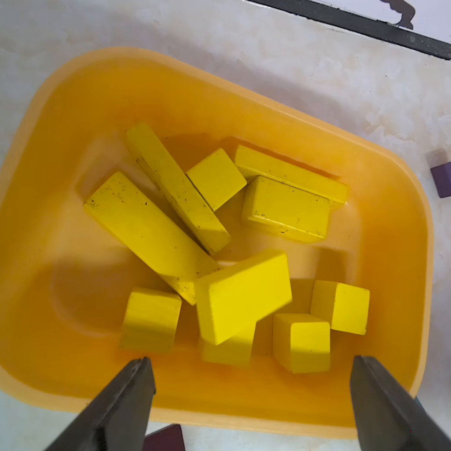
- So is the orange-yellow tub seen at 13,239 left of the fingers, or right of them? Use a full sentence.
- To line up with the orange-yellow tub seen at 13,239, the gripper must shift left.
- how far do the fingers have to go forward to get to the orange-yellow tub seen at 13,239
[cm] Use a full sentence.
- The approach depth from the fingertips to the orange-yellow tub seen at 13,239 is about 5.5 centimeters.
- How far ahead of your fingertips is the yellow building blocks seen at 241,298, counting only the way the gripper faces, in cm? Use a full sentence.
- The approach-axis offset between the TCP and the yellow building blocks seen at 241,298 is 6.3 centimeters.
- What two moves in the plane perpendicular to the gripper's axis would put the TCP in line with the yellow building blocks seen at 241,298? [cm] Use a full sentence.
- To line the gripper up with the yellow building blocks seen at 241,298 in its own frame, it should move 0.4 centimeters left and 2.7 centimeters down.
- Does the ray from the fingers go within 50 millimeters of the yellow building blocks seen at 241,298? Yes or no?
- yes
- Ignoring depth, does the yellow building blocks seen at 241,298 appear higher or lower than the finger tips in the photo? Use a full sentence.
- The yellow building blocks seen at 241,298 is higher in the photo.
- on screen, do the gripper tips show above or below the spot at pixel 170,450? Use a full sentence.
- The gripper tips appear above the spot at pixel 170,450 in the photo.
